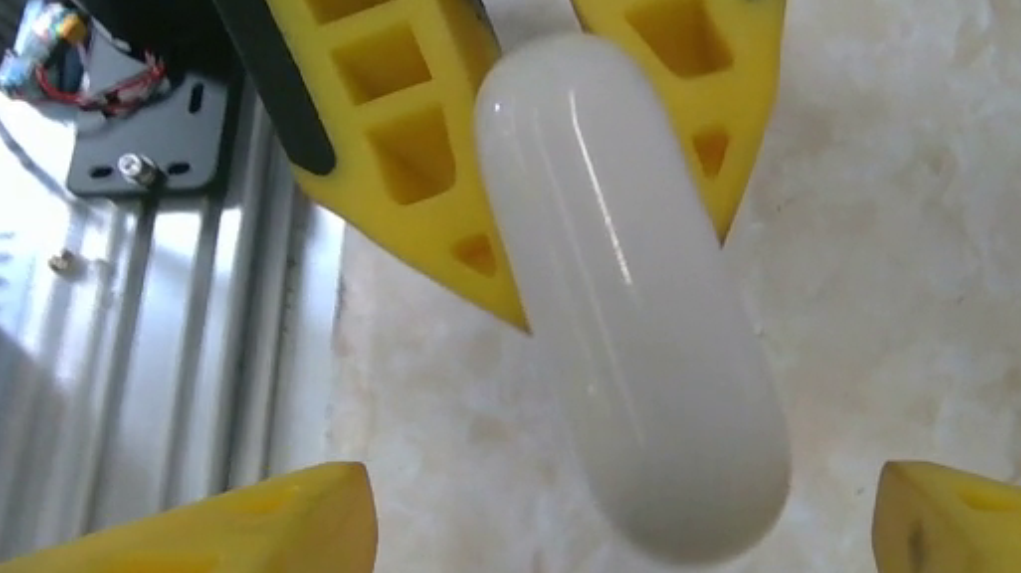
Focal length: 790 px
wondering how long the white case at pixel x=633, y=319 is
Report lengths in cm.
Taking its longest dimension, the white case at pixel x=633, y=319 measures about 5.7 cm.

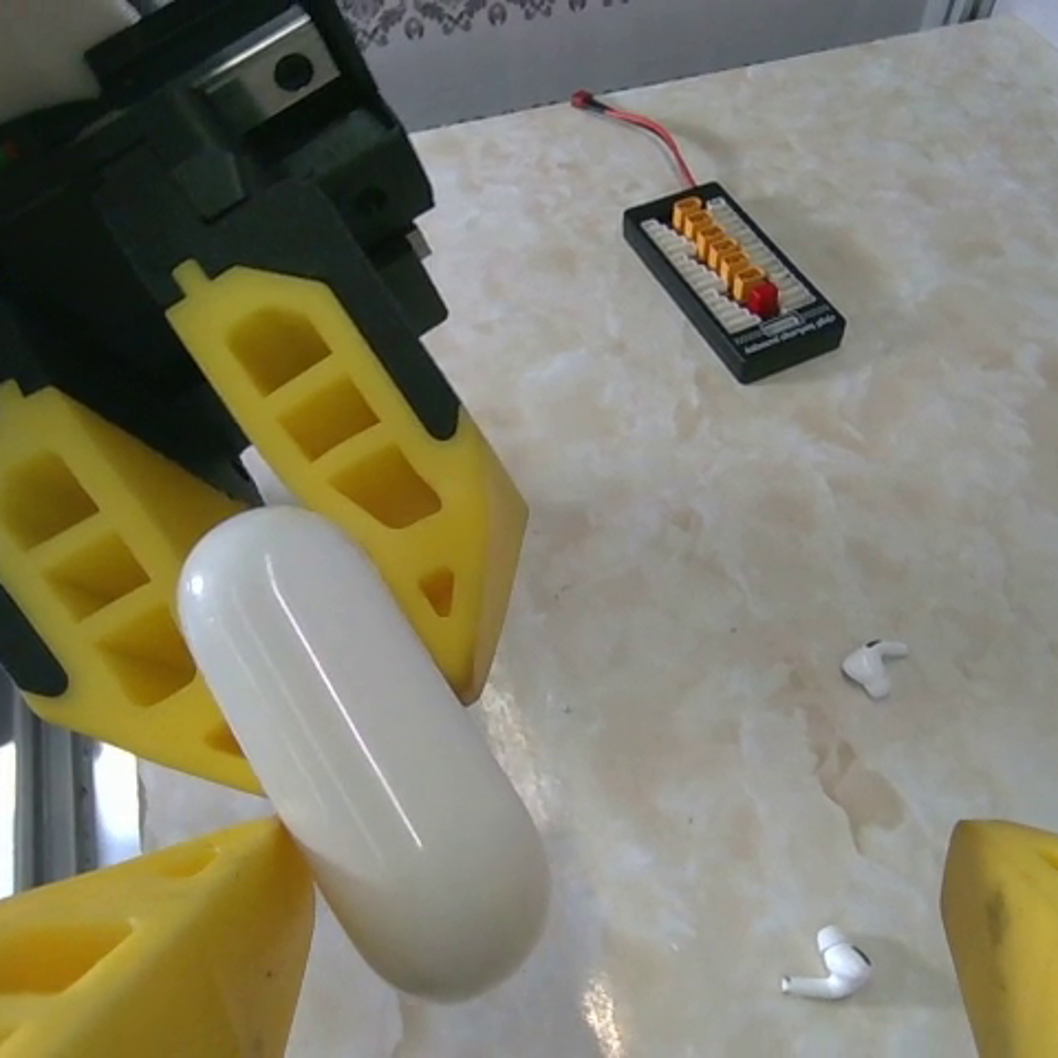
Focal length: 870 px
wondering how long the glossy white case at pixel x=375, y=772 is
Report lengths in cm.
Taking its longest dimension, the glossy white case at pixel x=375, y=772 measures about 5.7 cm.

